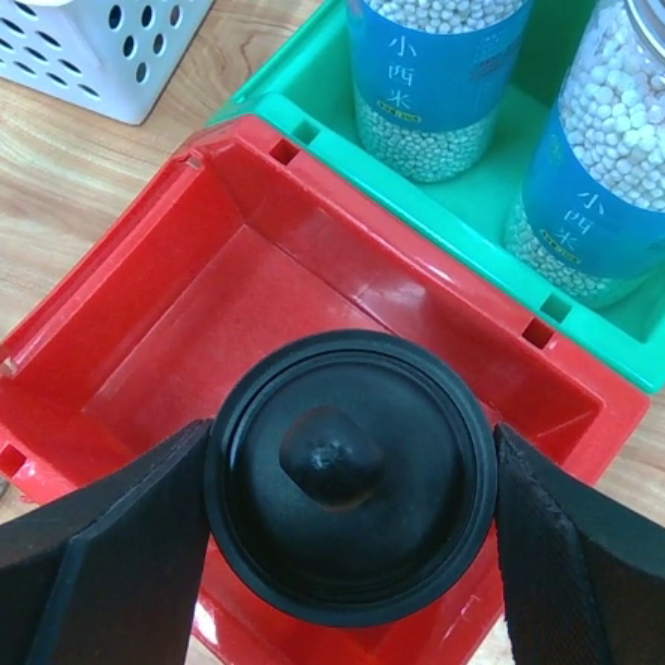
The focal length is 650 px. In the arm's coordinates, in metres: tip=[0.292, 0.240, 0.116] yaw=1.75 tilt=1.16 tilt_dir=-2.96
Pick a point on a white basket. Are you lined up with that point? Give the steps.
White basket: at (93, 51)
Going straight down, the gripper lands at: (350, 440)
Error right in the image ~ -0.094 m
Error up in the image ~ 0.143 m
Image right, in the arm's axes = (cos(yaw), sin(yaw)) = (cos(1.75), sin(1.75)) = (-0.178, 0.984)
Image up, in the arm's axes = (-sin(yaw), cos(yaw)) = (-0.984, -0.178)
Move = error right * image right + error up * image up = -0.094 * (-0.178, 0.984) + 0.143 * (-0.984, -0.178) = (-0.124, -0.118) m
New position = tip + move = (0.292, 0.240) + (-0.124, -0.118) = (0.168, 0.122) m
Length of the move = sqrt((-0.124)**2 + (-0.118)**2) = 0.171 m
Lined up (within 0.02 m)? 0.171 >= 0.02, so no
